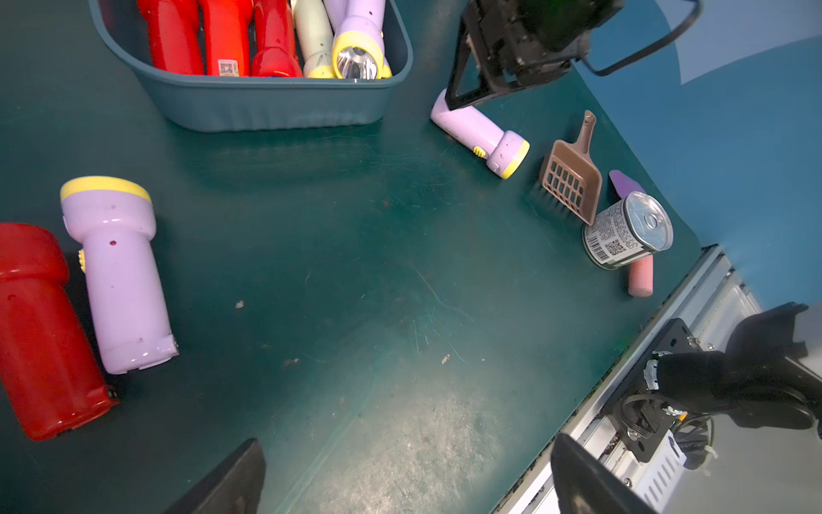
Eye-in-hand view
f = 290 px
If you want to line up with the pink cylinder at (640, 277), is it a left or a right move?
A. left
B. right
B.
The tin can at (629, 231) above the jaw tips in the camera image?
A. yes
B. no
A.
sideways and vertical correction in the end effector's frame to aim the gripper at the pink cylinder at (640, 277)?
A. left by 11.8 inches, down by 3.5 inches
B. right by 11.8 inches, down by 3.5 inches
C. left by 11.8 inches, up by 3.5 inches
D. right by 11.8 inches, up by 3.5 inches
B.
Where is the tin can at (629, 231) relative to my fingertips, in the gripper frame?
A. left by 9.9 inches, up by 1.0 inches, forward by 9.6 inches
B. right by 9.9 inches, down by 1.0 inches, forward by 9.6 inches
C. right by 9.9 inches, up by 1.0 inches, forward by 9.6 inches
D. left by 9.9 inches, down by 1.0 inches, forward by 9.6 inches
B.
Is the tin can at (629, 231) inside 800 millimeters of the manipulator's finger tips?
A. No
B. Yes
B.
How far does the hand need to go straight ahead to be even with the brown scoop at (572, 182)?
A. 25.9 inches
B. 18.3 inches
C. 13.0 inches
C.
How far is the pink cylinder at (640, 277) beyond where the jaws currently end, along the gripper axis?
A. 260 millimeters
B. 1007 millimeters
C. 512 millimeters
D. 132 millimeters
A.
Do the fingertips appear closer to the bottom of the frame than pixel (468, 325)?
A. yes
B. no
A.
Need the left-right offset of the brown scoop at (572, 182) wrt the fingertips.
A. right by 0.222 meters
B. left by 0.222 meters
A.
